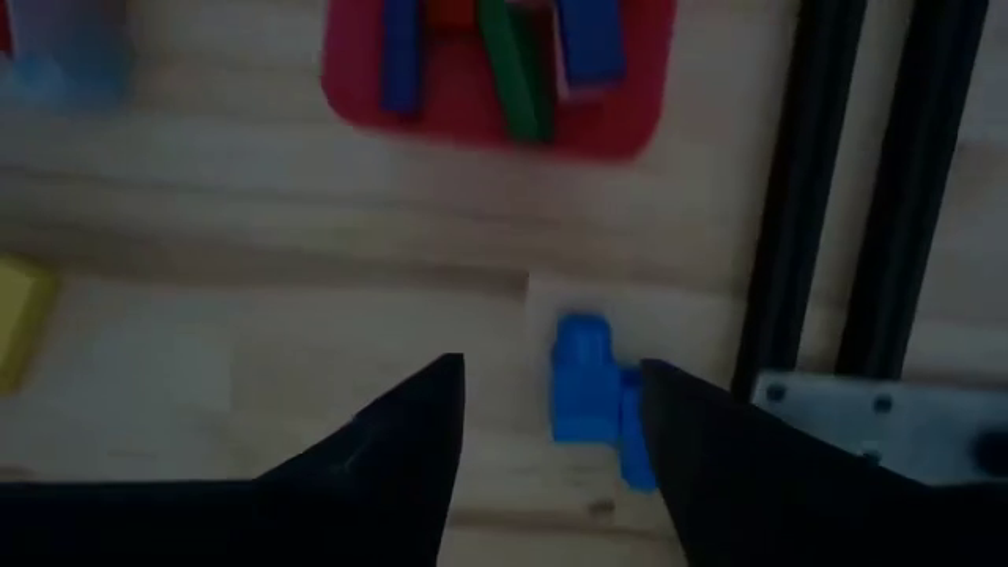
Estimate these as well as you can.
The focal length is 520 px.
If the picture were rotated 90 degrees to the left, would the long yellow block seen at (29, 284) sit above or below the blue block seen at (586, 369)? Below.
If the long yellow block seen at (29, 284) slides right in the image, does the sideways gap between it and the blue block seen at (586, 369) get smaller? Yes.
